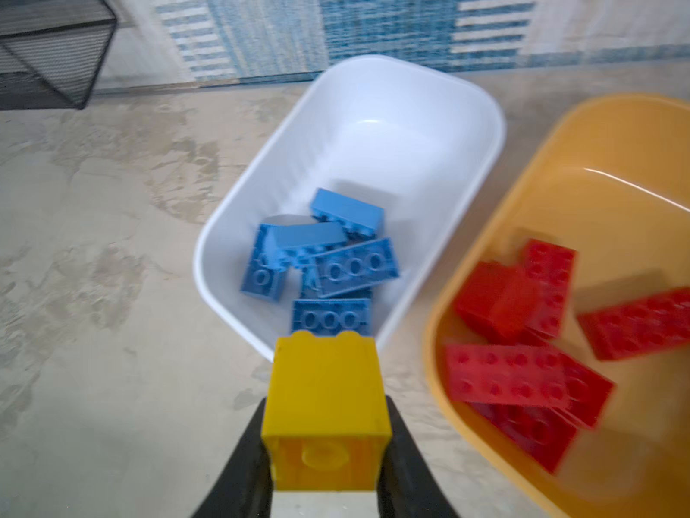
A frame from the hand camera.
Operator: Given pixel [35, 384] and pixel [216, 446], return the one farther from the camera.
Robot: Pixel [35, 384]
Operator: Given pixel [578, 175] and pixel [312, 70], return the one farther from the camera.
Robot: Pixel [312, 70]
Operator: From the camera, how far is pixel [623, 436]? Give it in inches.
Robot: 8.0 in
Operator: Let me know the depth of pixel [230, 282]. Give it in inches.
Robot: 9.4 in
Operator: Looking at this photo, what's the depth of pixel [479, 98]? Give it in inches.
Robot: 9.0 in
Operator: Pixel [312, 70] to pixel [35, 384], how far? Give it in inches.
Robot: 17.8 in
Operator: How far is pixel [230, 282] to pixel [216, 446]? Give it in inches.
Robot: 5.0 in
